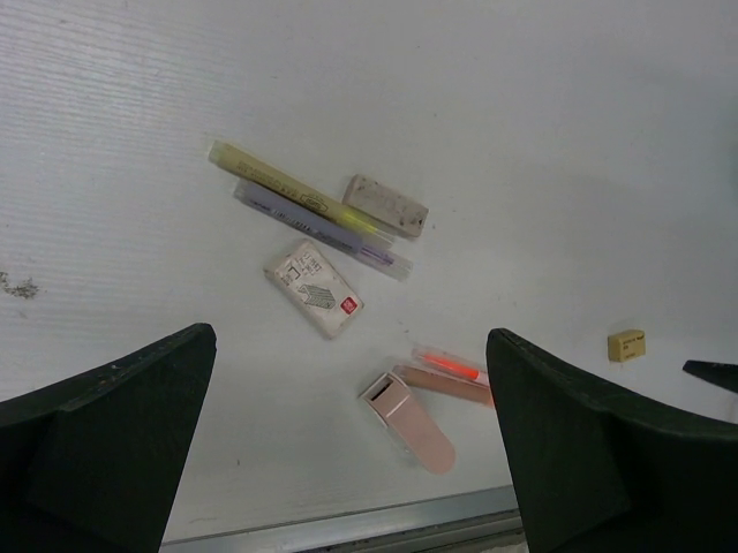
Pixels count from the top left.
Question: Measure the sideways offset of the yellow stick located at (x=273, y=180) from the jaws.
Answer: 4.5 cm to the left

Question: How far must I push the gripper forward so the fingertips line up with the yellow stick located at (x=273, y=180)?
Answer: About 12.1 cm

